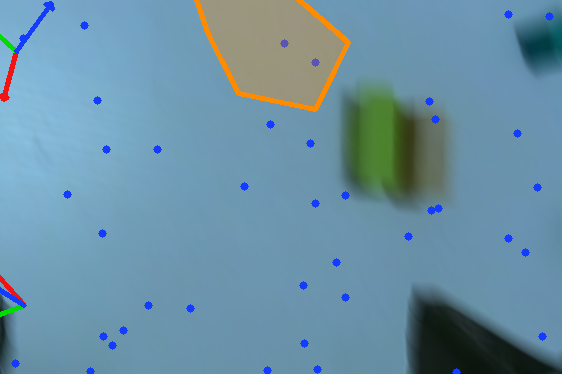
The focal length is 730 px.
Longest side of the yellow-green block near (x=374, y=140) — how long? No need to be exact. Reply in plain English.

55 millimetres.

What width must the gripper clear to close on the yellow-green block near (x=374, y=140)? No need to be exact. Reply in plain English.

That'd be about 29 millimetres.

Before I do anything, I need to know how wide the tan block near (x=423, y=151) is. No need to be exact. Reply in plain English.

Roughly 29 millimetres.

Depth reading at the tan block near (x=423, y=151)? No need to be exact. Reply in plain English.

Estimated at 411 millimetres.

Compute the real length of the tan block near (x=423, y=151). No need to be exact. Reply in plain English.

Around 50 millimetres long.

